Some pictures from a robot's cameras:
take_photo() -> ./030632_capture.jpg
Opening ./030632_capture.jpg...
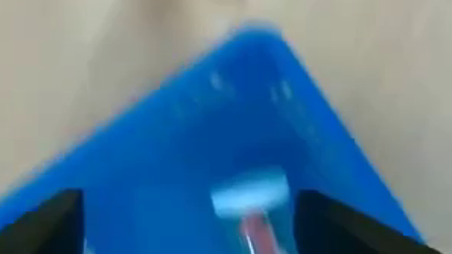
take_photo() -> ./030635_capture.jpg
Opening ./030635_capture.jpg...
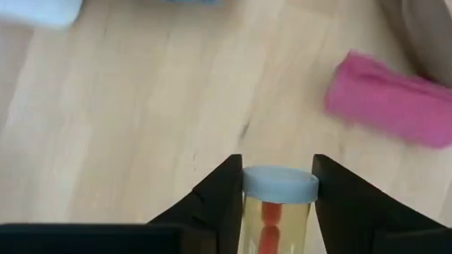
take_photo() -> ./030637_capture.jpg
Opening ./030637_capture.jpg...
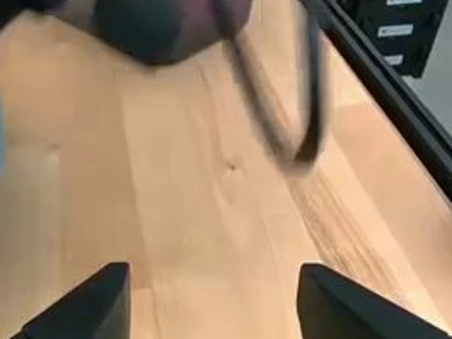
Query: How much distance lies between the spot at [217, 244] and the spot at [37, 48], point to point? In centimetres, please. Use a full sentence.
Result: The segment joining the spot at [217, 244] and the spot at [37, 48] has a length of 33.7 cm.
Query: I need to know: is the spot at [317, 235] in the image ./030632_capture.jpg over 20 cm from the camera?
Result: No
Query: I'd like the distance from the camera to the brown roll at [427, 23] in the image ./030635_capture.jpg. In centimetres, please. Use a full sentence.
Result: The distance between the camera and the brown roll at [427, 23] in the image ./030635_capture.jpg comes out to 22.3 cm.
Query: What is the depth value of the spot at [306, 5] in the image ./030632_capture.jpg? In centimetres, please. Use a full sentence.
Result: From the lens, the spot at [306, 5] in the image ./030632_capture.jpg is about 20.2 cm away.
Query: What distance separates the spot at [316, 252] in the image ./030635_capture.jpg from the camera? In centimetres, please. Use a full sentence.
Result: The distance between the lens and the spot at [316, 252] in the image ./030635_capture.jpg is 27.3 cm.
